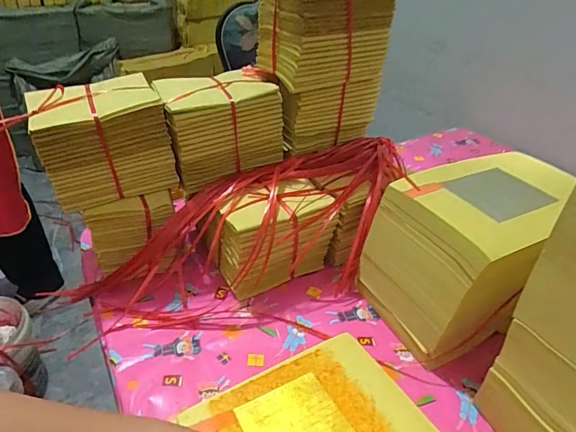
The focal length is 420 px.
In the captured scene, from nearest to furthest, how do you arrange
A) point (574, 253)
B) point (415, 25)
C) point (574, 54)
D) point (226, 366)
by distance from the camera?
point (574, 253), point (226, 366), point (415, 25), point (574, 54)

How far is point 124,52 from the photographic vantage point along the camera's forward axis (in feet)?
8.001

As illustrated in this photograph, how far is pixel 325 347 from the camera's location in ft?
1.687

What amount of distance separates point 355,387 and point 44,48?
2.252 metres

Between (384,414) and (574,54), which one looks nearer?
(384,414)

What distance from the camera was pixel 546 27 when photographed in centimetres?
116.9

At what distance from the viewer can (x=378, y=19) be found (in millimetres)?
558

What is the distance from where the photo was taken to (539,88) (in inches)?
52.98

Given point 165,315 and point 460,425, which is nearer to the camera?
point 460,425

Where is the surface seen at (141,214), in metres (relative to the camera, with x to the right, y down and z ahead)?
(-0.207, -0.002, 0.576)

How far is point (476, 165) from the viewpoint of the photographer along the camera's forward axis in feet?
1.846

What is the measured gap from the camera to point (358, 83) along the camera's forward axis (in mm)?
635

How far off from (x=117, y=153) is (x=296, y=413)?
0.393m

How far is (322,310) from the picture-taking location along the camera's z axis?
23.94 inches

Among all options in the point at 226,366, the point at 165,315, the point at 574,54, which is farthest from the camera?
the point at 574,54

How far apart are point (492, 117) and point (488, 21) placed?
397 mm

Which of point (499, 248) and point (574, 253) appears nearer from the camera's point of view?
point (574, 253)

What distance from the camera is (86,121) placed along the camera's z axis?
1.650 feet

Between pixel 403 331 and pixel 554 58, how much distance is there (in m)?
1.112

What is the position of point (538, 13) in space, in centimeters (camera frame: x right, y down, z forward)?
(64.3, -52.3, 112.5)

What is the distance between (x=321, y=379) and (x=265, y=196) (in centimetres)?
25.3

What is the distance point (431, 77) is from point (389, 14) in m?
0.698

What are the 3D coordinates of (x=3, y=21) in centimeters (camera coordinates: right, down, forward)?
(-144.9, -99.3, 203.1)
